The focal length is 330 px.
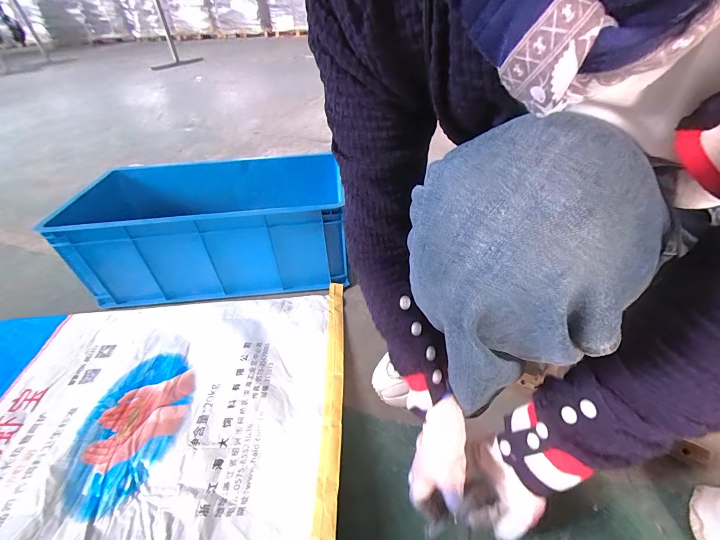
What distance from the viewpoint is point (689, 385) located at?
214 millimetres

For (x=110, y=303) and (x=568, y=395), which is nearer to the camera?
(x=568, y=395)

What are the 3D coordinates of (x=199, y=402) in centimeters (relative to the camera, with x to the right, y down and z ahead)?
(-26.8, 22.0, 54.6)

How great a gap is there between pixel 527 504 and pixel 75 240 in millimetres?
817

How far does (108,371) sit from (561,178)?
2.478 feet

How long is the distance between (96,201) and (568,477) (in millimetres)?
959

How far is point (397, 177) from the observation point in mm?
281

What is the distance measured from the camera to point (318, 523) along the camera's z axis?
1.243 ft

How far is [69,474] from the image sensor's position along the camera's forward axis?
47.5cm

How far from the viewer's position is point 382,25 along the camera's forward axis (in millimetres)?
195

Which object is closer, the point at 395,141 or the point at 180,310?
the point at 395,141

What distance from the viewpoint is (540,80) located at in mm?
129

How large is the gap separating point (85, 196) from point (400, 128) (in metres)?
0.792

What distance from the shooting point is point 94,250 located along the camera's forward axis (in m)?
0.639

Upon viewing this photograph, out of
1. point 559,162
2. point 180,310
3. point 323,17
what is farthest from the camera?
point 180,310

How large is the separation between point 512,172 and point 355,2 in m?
0.139

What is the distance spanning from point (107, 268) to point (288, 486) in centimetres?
57.1

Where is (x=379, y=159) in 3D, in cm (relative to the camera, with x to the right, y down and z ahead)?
(1.6, -9.2, 27.2)

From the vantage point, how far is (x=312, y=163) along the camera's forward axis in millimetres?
891

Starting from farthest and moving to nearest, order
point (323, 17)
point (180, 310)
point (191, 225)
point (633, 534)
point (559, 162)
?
point (180, 310)
point (191, 225)
point (633, 534)
point (323, 17)
point (559, 162)

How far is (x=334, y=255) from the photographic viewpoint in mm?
707

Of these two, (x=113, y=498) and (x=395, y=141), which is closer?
(x=395, y=141)

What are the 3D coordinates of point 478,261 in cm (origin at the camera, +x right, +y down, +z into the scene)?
(5.6, -0.4, 15.6)
